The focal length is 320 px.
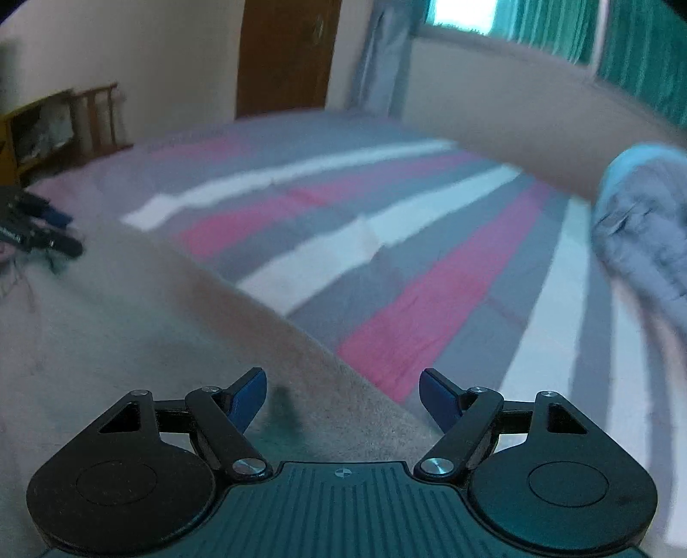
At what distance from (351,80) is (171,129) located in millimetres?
1356

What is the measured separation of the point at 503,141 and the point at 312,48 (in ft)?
3.577

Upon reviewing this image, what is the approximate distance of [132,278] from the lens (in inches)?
10.22

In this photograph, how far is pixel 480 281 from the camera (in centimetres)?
32.6

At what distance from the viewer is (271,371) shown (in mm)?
210

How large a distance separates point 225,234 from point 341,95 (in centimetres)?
145.4

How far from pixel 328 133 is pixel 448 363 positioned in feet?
2.220

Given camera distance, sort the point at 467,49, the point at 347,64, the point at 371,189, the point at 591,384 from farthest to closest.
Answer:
the point at 347,64, the point at 467,49, the point at 371,189, the point at 591,384

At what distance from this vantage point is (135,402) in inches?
2.96

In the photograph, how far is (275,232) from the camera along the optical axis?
34.5cm

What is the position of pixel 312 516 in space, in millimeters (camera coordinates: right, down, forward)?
(-5, 37, 44)

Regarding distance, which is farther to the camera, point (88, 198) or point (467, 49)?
point (467, 49)

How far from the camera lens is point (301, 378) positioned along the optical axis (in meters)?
0.210

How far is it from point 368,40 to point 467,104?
509 mm

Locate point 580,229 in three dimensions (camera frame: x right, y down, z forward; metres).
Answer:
(0.505, -0.141, 0.539)

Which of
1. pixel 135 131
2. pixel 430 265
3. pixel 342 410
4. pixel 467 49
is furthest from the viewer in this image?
pixel 135 131

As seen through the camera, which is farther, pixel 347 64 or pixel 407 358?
pixel 347 64

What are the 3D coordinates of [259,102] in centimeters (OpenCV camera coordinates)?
(-53.8, -121.3, 170.4)

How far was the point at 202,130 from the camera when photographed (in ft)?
2.136

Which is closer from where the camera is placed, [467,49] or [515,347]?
[515,347]

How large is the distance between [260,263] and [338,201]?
0.583 ft

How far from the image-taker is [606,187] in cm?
33.9

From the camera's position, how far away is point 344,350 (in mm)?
232
